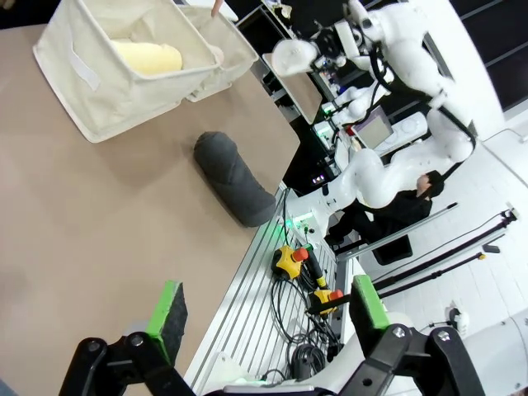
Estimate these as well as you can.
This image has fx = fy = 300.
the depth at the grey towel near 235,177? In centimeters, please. ~55.7 centimeters
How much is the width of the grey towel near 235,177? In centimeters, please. ~8.2 centimeters
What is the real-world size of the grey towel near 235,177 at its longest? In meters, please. ~0.208 meters
